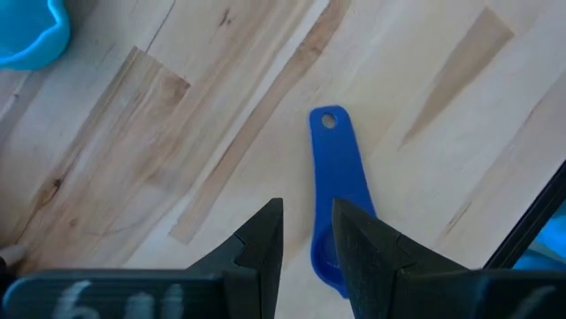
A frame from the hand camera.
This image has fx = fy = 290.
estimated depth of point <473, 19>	21 centimeters
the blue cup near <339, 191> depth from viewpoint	20 centimeters
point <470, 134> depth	22 centimeters
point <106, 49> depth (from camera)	19 centimeters
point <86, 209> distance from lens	20 centimeters
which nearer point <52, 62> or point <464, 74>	point <52, 62>
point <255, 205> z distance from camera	21 centimeters
